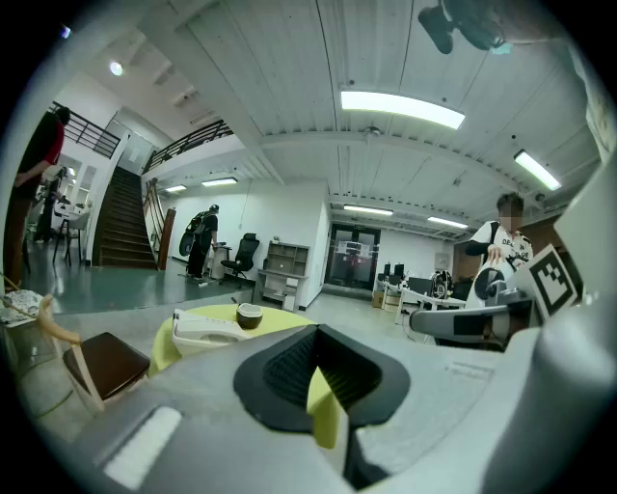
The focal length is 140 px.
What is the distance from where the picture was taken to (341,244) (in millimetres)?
4959

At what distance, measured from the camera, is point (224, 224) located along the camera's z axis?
3.336 metres

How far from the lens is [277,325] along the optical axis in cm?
57.1

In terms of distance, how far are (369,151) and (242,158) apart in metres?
2.440

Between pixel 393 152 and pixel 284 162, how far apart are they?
77.39 inches

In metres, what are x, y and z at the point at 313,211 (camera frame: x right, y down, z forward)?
(0.039, -0.784, 2.970)

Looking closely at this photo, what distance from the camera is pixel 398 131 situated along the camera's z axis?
1441 millimetres

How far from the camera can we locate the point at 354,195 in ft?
11.372

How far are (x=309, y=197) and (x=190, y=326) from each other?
3.078 m

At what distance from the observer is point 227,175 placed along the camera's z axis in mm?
3258

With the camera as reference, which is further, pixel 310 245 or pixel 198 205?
pixel 198 205

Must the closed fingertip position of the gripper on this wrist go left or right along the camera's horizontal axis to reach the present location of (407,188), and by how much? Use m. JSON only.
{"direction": "right", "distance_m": 1.993}

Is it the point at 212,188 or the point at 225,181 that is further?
the point at 212,188

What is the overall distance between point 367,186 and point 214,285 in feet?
11.978

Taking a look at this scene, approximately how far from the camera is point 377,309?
3.493 m

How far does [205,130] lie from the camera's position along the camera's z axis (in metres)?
2.603

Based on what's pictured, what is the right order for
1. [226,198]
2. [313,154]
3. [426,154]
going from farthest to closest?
[226,198] > [313,154] > [426,154]

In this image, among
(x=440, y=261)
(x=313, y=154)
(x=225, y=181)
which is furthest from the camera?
(x=440, y=261)

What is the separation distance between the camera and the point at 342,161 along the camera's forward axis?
91.72 inches

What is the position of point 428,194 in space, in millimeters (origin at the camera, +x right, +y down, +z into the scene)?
(2535, -1201, 2565)

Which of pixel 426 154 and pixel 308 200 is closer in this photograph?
pixel 426 154

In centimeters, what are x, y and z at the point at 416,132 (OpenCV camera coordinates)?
(136.5, -152.2, 134.1)

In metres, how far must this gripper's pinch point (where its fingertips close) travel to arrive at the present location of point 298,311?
2.840

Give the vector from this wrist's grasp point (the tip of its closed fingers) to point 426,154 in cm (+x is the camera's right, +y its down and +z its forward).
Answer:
(155.7, -134.8, 136.4)

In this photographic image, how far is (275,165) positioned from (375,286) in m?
4.497

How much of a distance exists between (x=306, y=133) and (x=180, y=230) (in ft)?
15.041

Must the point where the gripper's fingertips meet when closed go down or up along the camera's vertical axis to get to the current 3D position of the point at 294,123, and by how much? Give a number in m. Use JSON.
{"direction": "up", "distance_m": 1.837}
